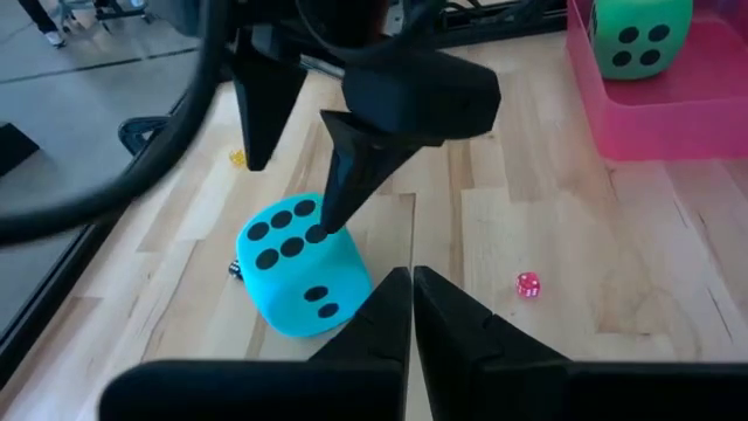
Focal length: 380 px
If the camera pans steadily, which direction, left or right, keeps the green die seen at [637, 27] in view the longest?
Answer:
right
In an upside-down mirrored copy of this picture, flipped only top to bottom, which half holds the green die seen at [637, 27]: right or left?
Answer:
right
